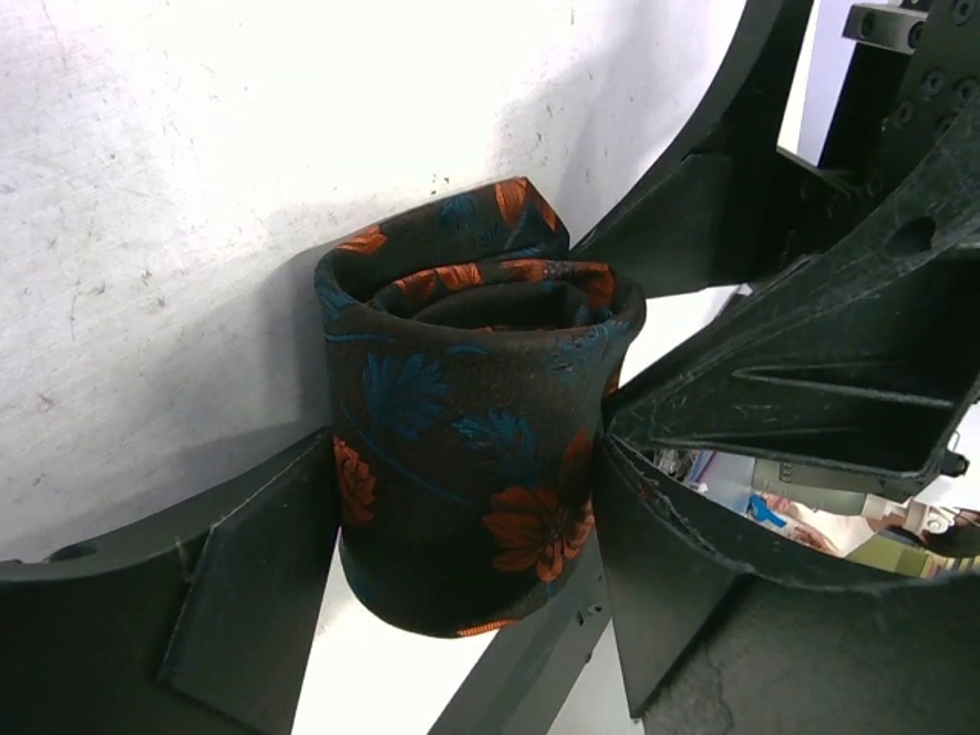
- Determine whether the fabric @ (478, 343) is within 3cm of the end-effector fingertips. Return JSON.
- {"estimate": false}
